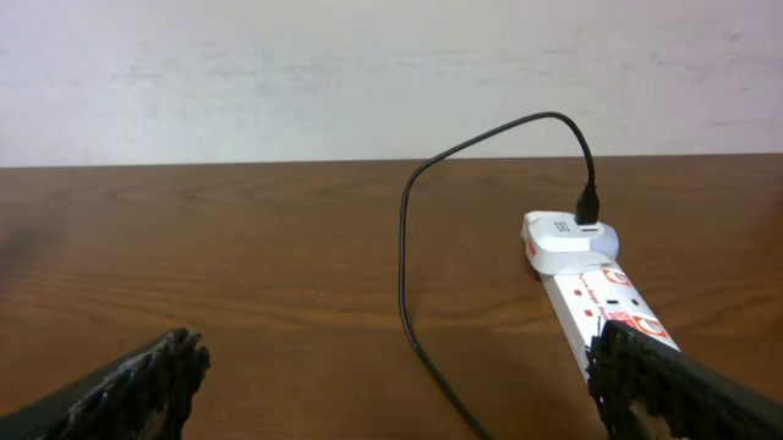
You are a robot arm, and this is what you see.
Imagine showing someone this image flipped left-to-right; which object would they see farther left, the charger at (401, 245) or the white adapter at (564, 238)?
the white adapter
To tow the white adapter at (564, 238) further from the centre of the photo, which side of it should the rope be tied to, left or right?
right
